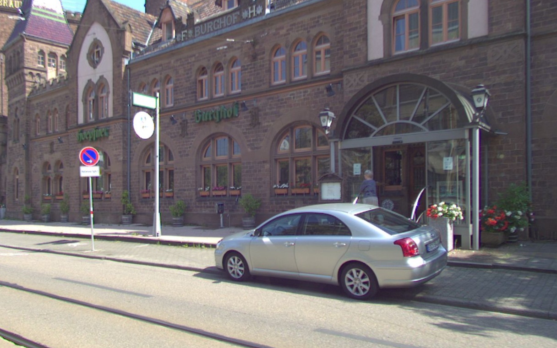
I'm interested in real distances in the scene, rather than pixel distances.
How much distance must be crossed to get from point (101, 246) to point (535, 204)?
43.8 feet

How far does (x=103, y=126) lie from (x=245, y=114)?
9.01m

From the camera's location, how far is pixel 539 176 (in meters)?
12.7

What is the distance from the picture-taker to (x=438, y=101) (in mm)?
13864

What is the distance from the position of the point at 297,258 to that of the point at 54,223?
22.5 metres

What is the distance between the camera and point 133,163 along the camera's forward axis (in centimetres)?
2215

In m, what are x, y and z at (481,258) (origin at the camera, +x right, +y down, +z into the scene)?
(4.19, 1.72, 9.99)

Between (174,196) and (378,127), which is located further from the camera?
(174,196)

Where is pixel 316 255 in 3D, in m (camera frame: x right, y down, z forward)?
(0.64, 1.37, 7.92)

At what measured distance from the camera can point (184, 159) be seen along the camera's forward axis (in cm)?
2012

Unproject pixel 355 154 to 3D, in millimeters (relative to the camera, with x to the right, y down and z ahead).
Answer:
(2424, -588, 15080)

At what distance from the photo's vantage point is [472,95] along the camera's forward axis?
43.5ft

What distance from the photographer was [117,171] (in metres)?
22.2

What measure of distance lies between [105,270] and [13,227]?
58.1 feet

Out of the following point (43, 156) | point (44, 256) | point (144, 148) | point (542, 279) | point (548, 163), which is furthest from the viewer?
point (43, 156)

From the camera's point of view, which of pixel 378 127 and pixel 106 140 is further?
pixel 106 140

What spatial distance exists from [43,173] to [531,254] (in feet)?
87.6

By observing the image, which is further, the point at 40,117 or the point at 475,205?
the point at 40,117

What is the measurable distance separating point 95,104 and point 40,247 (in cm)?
1007

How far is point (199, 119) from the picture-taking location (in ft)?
63.9

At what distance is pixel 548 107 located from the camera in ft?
41.5

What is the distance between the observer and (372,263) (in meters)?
7.33

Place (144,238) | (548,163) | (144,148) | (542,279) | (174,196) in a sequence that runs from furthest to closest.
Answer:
(144,148), (174,196), (144,238), (548,163), (542,279)
